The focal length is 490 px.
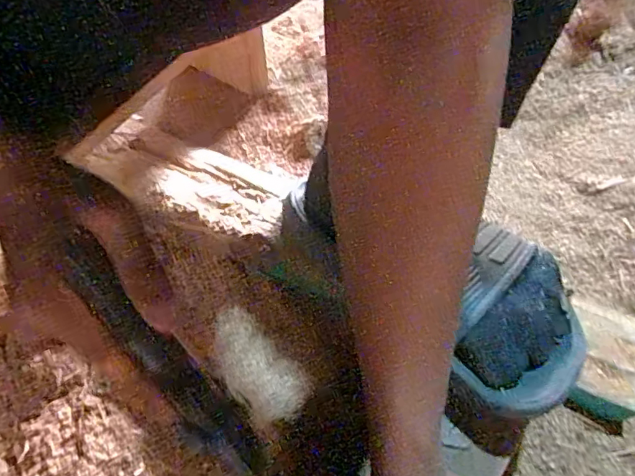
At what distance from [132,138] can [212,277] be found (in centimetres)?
17.3

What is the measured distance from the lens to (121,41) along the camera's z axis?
401mm

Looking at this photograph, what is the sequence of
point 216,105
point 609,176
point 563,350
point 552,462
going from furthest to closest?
1. point 216,105
2. point 609,176
3. point 552,462
4. point 563,350

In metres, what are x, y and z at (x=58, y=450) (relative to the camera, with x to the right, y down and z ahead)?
(-0.202, 0.166, 0.394)

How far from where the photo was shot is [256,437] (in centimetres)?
40.5

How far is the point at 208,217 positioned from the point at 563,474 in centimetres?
35.1

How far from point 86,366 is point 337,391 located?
8.39 inches

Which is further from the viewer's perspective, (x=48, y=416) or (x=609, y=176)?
(x=609, y=176)

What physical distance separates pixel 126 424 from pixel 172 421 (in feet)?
0.120

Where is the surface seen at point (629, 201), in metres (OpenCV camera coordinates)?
(0.309, -0.036, 0.473)

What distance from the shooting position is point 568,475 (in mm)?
350

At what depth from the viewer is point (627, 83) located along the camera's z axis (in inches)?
22.59

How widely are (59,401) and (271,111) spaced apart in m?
0.358

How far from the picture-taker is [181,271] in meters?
0.443

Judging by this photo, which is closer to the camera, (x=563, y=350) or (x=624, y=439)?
(x=563, y=350)

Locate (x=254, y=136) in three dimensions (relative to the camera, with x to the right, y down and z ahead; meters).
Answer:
(-0.070, -0.113, 0.554)

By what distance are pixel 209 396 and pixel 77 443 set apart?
0.105 m

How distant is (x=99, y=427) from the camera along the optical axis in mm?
408

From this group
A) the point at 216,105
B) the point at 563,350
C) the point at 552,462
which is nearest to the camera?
the point at 563,350

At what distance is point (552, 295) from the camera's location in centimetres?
30.5

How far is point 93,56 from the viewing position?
1.311ft

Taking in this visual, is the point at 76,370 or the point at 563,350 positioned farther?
the point at 76,370

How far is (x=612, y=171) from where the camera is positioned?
0.508 metres
